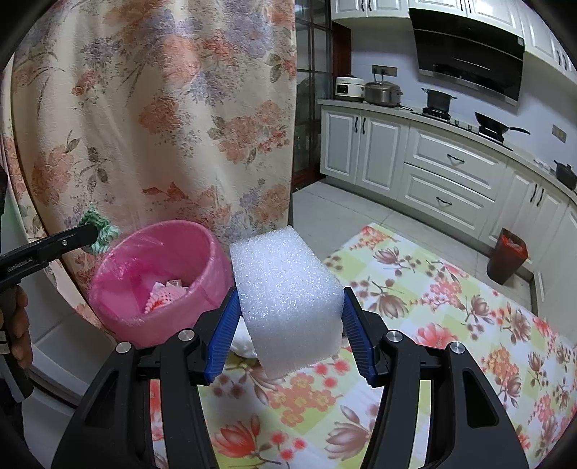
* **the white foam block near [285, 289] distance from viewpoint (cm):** 11.1
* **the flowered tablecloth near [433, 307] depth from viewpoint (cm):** 30.5
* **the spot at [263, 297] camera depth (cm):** 10.9
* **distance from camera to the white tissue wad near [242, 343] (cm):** 24.5
